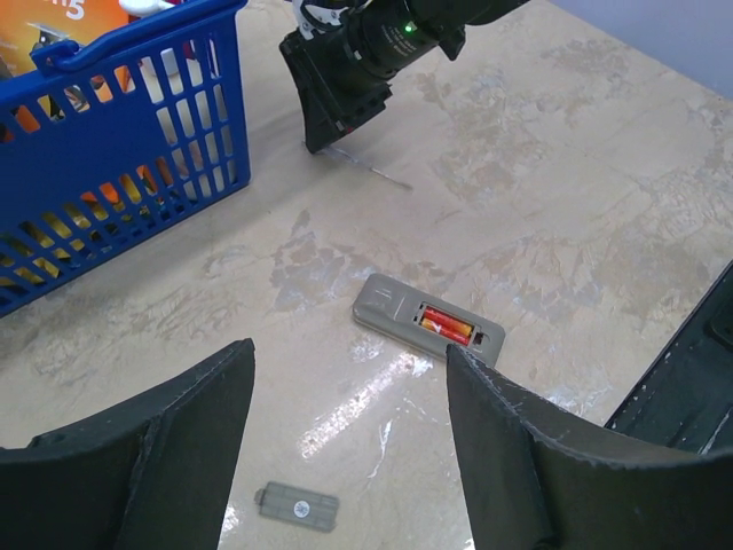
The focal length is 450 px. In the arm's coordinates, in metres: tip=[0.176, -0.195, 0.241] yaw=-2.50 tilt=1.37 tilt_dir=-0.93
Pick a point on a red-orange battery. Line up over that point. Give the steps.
Red-orange battery: pixel (443, 320)
Going straight down, the gripper lands at: (358, 460)
Gap right in the picture ≈ 0.073 m
Gap up in the picture ≈ 0.111 m
Picture right, in the arm's axes = (cos(yaw), sin(yaw)) = (cos(-2.50), sin(-2.50)) = (-0.801, -0.598)
Picture up, in the arm's axes = (-sin(yaw), cos(yaw)) = (0.598, -0.801)
Move = gap right × picture right + gap up × picture up = 0.073 × (-0.801, -0.598) + 0.111 × (0.598, -0.801) = (0.008, -0.133) m
New position = tip + move = (0.176, -0.195) + (0.008, -0.133) = (0.184, -0.328) m
Length of the move = √(0.008² + (-0.133)²) = 0.133 m
Lined up before moving (within 0.02 m)? 0.133 ≥ 0.02, so no
